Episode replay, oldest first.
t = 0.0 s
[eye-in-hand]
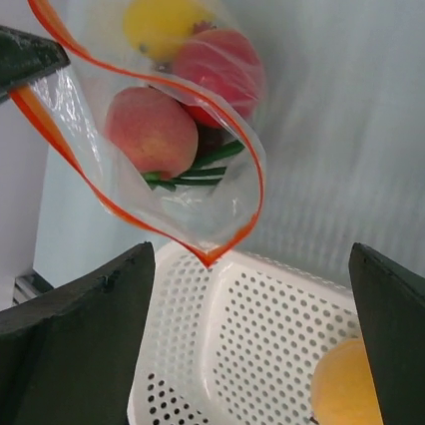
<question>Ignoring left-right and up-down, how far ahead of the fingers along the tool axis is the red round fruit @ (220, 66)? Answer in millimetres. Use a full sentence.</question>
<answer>The forward distance from the fingertips along the approach axis to the red round fruit @ (220, 66) is 189mm.</answer>
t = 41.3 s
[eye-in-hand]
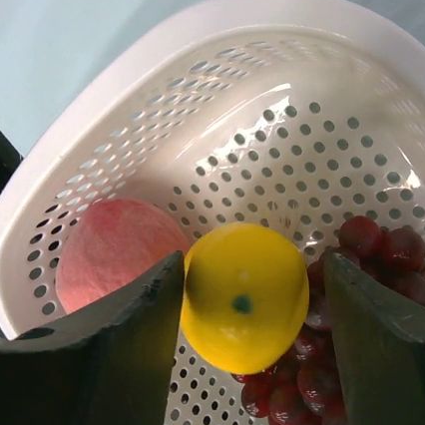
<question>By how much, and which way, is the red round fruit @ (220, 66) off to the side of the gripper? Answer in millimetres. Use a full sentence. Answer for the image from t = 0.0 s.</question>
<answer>The side-to-side move that centers the gripper on the red round fruit @ (220, 66) is 25mm to the left.</answer>
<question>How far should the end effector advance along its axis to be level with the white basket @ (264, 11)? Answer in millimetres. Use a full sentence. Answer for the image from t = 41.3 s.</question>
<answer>Ignoring sideways offset, the white basket @ (264, 11) is ahead of the fingertips along the gripper's axis by 33mm.</answer>
